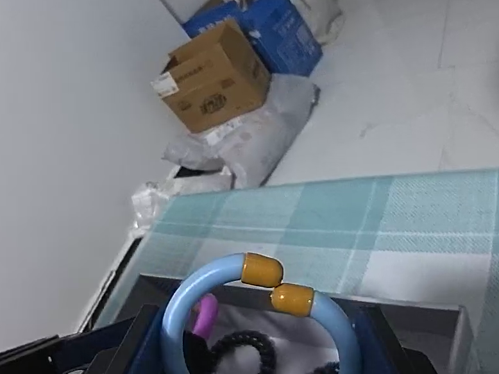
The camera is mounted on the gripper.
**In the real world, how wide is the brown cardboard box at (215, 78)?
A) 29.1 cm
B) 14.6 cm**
A)

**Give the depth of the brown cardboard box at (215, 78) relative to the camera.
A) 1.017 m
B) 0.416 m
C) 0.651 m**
A)

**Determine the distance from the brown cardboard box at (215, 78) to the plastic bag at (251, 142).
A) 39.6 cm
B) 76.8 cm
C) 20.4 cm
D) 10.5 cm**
C)

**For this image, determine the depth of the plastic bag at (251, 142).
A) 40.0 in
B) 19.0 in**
A)

